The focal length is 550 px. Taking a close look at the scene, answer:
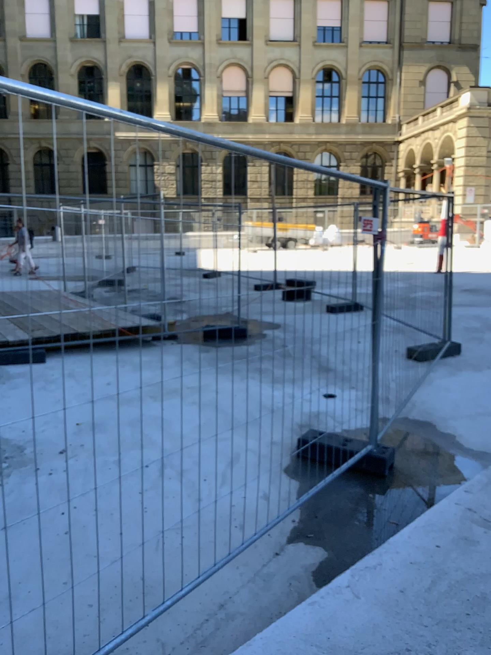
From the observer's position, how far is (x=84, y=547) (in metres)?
2.90

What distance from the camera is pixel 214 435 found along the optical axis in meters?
4.50

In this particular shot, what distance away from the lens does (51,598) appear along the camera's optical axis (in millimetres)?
2512

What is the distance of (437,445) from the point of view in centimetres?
429

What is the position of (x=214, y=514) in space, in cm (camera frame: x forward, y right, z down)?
(326, -19, 112)

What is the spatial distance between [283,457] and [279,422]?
2.49ft

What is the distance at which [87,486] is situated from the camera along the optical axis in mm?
3619

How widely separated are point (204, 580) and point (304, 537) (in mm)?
687

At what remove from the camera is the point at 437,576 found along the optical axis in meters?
2.45

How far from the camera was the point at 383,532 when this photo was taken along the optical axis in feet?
10.2

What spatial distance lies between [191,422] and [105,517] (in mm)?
1661

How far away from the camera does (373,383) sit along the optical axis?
363 cm

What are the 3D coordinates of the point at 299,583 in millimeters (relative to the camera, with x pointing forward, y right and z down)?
(2654, 254, 1241)

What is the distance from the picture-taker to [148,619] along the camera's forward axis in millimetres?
2359

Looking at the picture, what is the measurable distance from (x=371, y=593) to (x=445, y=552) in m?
0.54

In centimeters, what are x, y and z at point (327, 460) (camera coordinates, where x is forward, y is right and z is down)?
(394, 58, 97)
